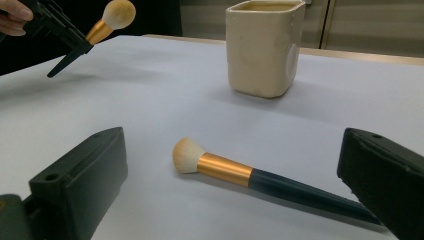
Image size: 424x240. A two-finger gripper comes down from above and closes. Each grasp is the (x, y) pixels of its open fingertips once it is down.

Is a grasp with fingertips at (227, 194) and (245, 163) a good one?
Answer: Yes

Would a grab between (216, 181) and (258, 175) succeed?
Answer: No

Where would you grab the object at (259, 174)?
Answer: [[250, 203], [266, 168]]

